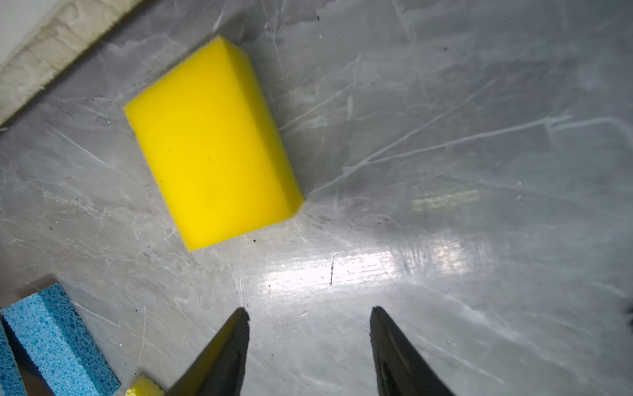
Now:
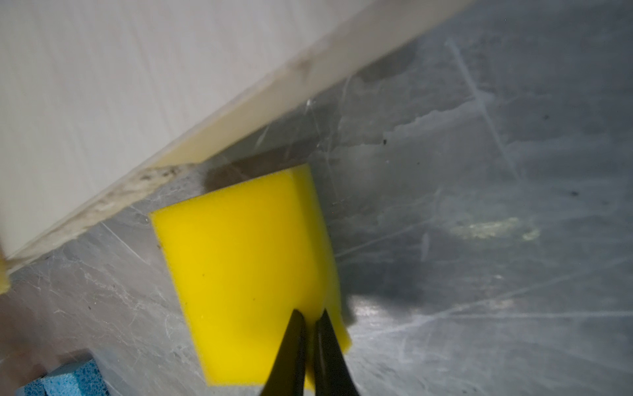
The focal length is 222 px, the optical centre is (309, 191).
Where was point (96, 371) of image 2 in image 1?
[62, 294]
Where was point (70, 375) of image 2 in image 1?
[35, 295]
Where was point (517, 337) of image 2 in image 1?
[412, 170]
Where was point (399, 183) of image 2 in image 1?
[330, 55]
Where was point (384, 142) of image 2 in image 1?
[317, 18]
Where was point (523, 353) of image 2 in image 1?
[416, 182]
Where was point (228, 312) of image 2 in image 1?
[190, 166]
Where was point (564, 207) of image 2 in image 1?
[439, 59]
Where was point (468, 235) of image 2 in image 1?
[379, 92]
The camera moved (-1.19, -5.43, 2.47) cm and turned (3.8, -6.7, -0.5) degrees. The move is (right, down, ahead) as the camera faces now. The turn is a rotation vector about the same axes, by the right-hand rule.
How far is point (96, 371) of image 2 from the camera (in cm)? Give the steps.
In image 1: (62, 294)
Lens distortion: small, but non-square pixels can throw off triangulation
Depth by eye: about 21.0 cm
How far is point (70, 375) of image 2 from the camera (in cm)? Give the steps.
In image 1: (35, 295)
Lens distortion: small, but non-square pixels can throw off triangulation
Depth by eye: about 19.9 cm
